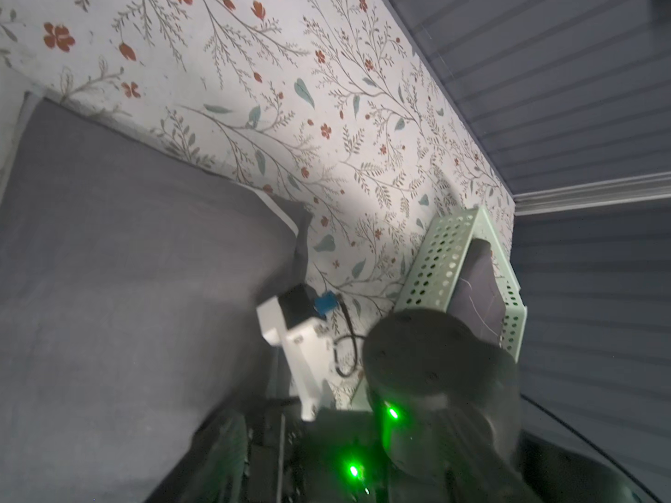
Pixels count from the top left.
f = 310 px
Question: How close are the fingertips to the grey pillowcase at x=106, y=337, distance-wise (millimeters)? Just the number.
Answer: 199

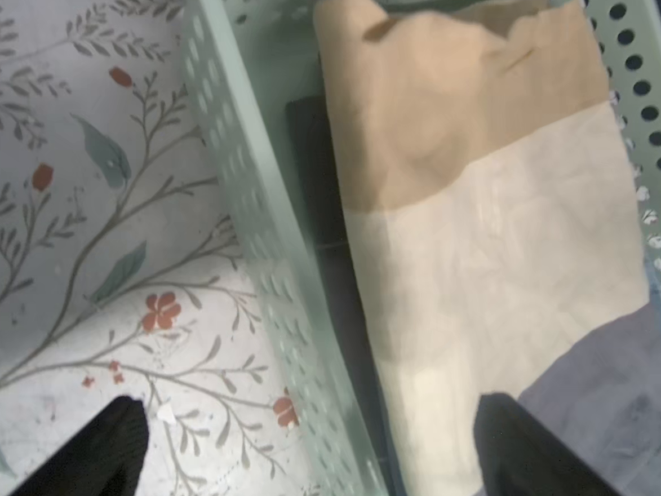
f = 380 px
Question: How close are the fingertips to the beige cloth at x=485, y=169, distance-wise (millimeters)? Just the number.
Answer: 134

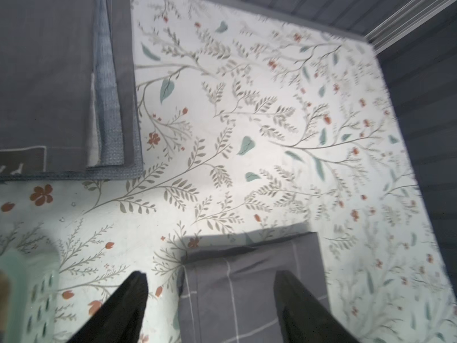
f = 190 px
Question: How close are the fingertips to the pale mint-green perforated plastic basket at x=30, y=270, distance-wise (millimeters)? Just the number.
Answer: 86

